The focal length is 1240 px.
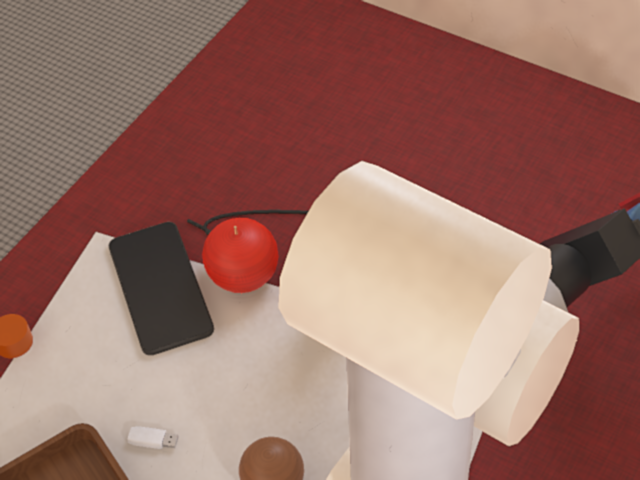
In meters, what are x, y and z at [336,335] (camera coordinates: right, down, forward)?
(0.009, 0.054, 0.707)

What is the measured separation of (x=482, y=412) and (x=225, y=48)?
0.675 m

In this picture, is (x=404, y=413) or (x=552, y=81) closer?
(x=404, y=413)

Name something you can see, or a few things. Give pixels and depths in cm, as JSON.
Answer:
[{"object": "phone", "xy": [160, 288], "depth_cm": 122.4}]

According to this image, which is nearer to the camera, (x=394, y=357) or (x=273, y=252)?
(x=394, y=357)

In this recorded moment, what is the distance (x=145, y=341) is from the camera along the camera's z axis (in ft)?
3.891

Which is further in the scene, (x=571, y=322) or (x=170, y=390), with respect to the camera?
(x=170, y=390)

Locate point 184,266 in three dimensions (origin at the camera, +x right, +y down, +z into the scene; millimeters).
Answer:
(-135, 26, 1239)

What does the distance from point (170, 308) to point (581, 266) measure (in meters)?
0.405

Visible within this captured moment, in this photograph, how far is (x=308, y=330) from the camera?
0.729 m

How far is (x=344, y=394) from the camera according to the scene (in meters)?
1.146

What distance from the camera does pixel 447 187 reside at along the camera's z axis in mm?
1294

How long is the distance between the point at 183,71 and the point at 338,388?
0.464 meters

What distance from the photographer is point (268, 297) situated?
48.01 inches

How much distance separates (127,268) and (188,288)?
0.069m

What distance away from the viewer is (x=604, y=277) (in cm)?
104.2

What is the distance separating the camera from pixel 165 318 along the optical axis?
120.1cm

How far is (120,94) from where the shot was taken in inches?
92.64
